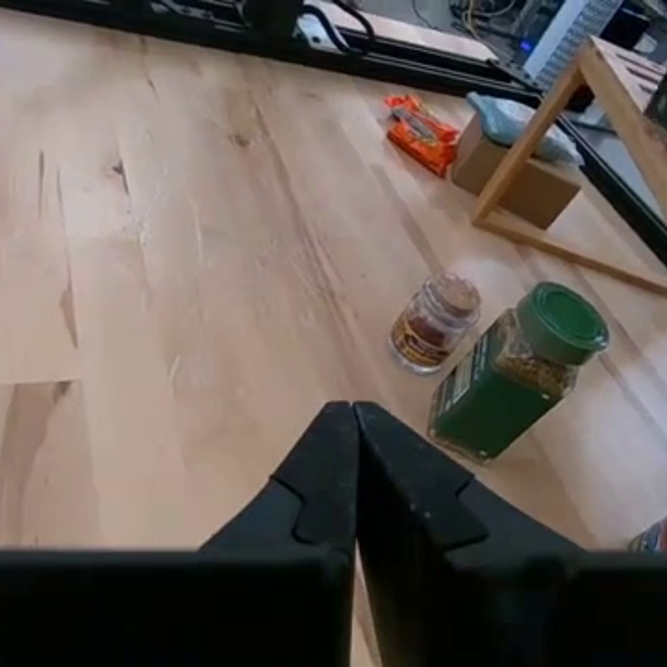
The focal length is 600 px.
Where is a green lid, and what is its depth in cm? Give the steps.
Pixel: (564, 327)
Edges: (528, 294), (591, 357)
Span in the image = √((591 − 528)² + (357 − 294)²) = 89 px
Real span ≈ 4.1 cm
Depth = focal length × real span / span in the image = 600 × 4.1 / 89 = 27.6 cm
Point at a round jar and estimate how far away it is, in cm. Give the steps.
Pixel: (440, 314)
Edges: (402, 362), (466, 282)
Span in the image = √((466 − 402)² + (362 − 282)²) = 102 px
Real span ≈ 6.3 cm
Depth = focal length × real span / span in the image = 600 × 6.3 / 102 = 37.1 cm
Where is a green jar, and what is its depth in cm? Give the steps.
Pixel: (514, 377)
Edges: (481, 341), (549, 409)
Span in the image = √((549 − 481)² + (409 − 341)²) = 96 px
Real span ≈ 4.9 cm
Depth = focal length × real span / span in the image = 600 × 4.9 / 96 = 30.6 cm
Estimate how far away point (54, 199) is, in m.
0.378
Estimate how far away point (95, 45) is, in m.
0.516
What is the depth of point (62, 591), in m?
0.034
